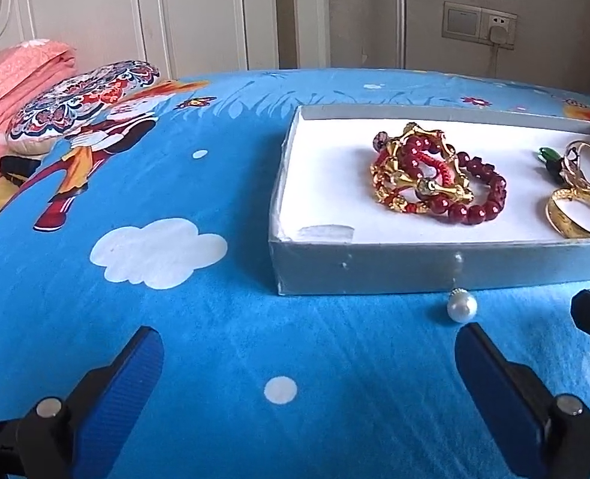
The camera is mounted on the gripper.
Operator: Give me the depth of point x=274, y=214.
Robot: 16.6 centimetres.
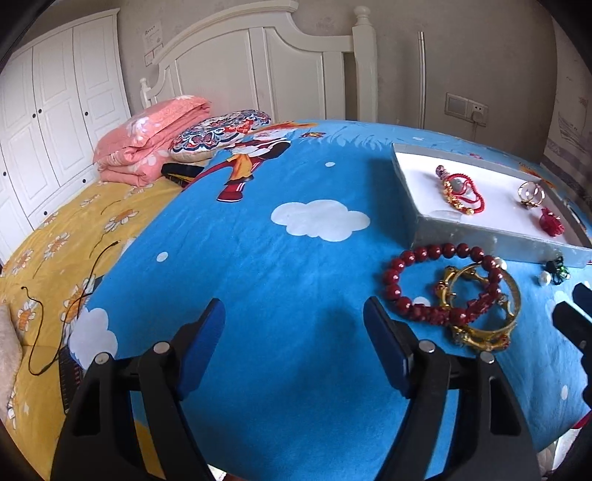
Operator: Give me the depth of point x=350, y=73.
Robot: 65.1 centimetres.
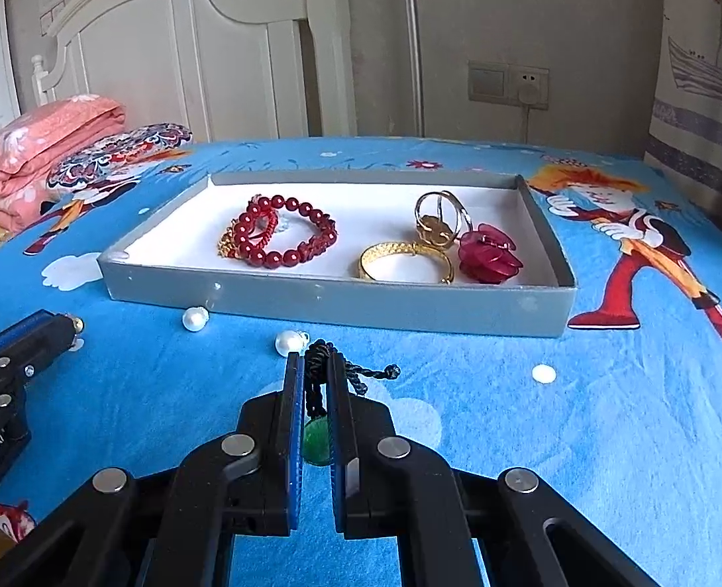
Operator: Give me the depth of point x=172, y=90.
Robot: 100.1 centimetres.
